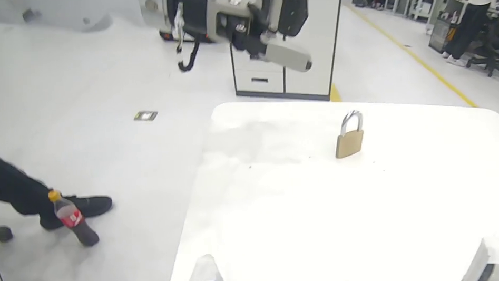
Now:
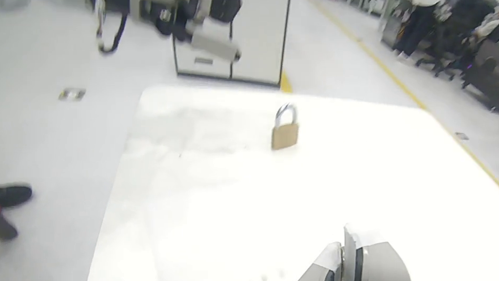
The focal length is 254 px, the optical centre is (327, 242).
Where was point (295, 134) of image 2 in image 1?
[359, 141]
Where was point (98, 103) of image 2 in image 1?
[166, 123]
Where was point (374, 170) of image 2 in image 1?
[443, 174]
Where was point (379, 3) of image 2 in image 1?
[425, 8]
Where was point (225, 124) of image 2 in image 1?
[289, 134]
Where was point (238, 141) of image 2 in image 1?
[302, 151]
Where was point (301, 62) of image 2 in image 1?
[348, 73]
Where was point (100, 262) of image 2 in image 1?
[182, 268]
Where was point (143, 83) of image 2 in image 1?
[204, 103]
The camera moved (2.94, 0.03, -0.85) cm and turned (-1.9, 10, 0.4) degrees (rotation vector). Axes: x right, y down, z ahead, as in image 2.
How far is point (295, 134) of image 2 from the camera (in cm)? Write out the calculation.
Match in image 1: (359, 141)
Lens distortion: small
Without the rotation = (359, 141) rotated by (1.9, -10, -0.4) degrees = (314, 132)
Shift in x = 314 − 295 = 19 px
Pixels from centre = 314 − 327 = -13 px
Depth = (focal length × move right − pixels from centre × move ahead) ÷ shift = (254 × 2.94 − (-13) × (-0.85)) ÷ 19 = (746.76 − 11.05) ÷ 19 = 735.71 ÷ 19 = 38.7 cm
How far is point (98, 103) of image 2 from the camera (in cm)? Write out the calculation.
Match in image 1: (166, 123)
Lens distortion: too large to triangulate
Depth by eye ≈ 132.7 cm
